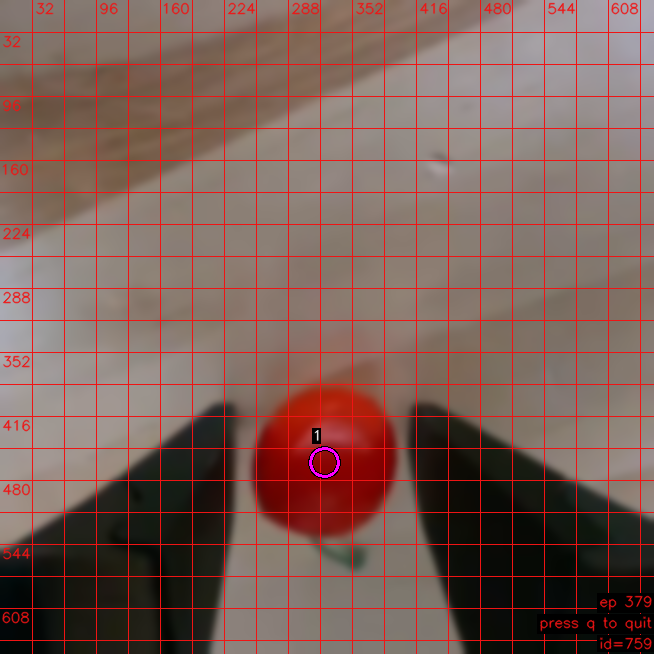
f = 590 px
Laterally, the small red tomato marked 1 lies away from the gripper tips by 0.3 centimeters left.
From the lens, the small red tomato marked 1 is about 9.5 centimeters away.
